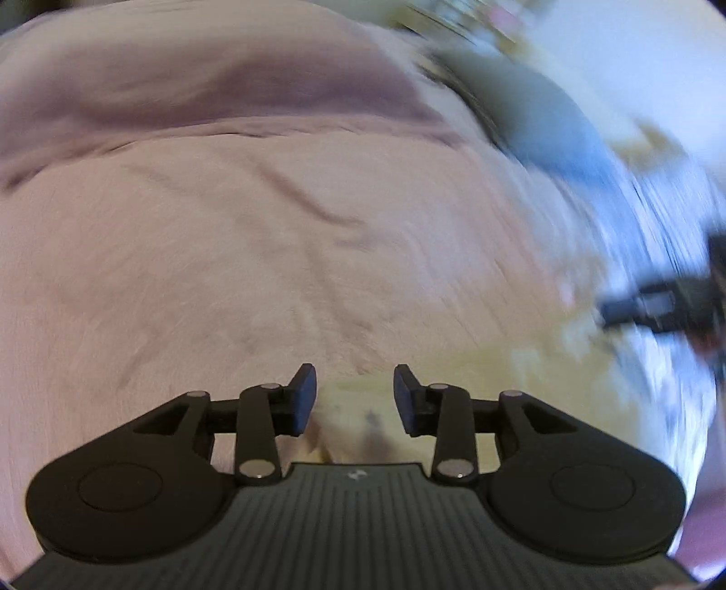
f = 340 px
From the viewpoint of this photo, the pink blanket located at (227, 254) is 9.8 inches away.
From the camera, the blue-grey pillow located at (545, 118) is more distant than the folded mauve blanket located at (227, 91) by 10.0 inches.
The z-distance from the camera to the surface at (209, 424) is 3.4 inches.
The camera is separated from the surface at (134, 320) by 7.7 inches.
Of the surface at (289, 207) and the surface at (166, 454), the one with the larger depth is the surface at (289, 207).
The camera is separated from the surface at (253, 206) by 11.1 inches.
The camera is separated from the surface at (119, 247) by 8.4 inches.
